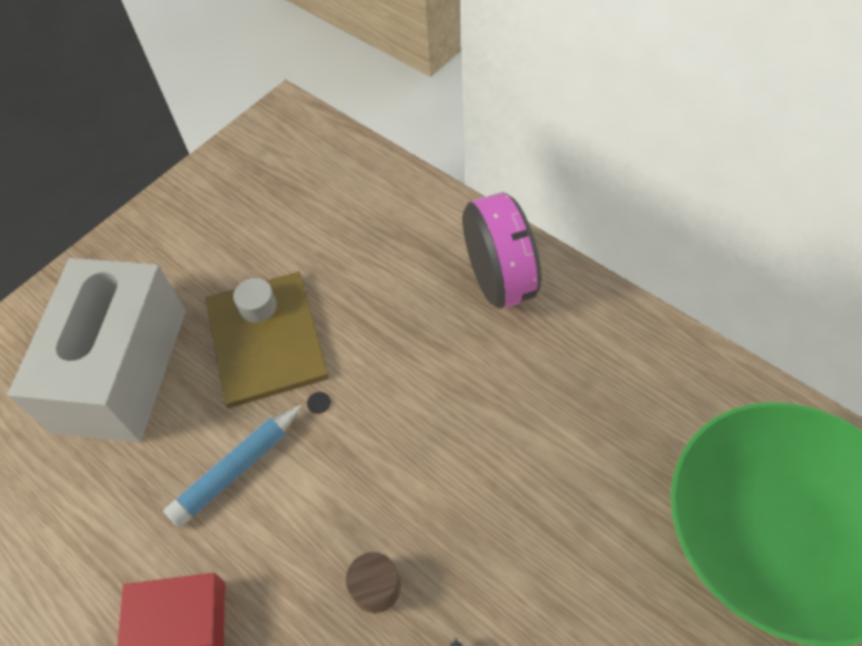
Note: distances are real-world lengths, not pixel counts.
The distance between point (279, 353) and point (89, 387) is 13.7 cm.
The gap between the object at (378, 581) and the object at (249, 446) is 10.7 cm.
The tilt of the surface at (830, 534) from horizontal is 1°.
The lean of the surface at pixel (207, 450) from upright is 90°.
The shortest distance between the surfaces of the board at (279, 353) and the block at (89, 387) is 1.9 cm.
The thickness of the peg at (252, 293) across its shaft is 2.9 cm.
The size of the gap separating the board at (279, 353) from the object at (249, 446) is 1.9 cm.
